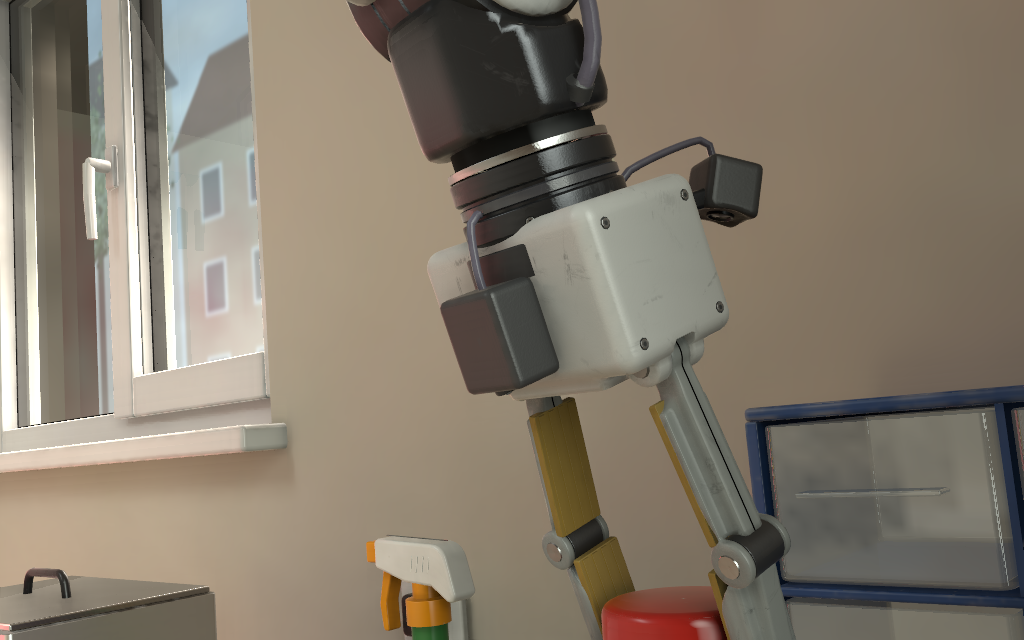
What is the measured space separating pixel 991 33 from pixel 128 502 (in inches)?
47.25

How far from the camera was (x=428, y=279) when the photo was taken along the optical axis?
973 millimetres

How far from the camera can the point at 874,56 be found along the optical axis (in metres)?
0.684

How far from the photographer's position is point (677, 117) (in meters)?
0.789

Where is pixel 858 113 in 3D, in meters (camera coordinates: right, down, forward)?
(0.248, -0.148, 0.690)

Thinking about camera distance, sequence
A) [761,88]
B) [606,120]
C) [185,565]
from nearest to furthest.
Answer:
[761,88]
[606,120]
[185,565]

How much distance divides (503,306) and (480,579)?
637 mm

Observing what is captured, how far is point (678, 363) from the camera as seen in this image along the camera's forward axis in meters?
0.336

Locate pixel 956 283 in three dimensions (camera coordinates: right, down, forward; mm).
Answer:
(297, -24, 643)

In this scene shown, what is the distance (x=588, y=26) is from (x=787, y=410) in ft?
0.944

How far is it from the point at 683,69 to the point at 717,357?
0.237 meters

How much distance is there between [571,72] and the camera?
33.3cm

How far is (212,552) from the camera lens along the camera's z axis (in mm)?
1209

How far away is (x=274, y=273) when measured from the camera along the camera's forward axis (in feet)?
3.755

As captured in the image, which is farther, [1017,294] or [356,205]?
[356,205]

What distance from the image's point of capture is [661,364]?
329 millimetres

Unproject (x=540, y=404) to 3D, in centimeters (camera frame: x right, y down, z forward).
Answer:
(1.2, 3.5, 39.5)

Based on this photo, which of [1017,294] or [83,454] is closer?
[1017,294]

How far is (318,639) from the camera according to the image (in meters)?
1.066

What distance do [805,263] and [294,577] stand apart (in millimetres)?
692

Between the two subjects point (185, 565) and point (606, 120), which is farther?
point (185, 565)

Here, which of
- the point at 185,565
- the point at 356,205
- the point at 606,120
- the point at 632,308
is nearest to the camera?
the point at 632,308

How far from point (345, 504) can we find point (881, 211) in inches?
25.07
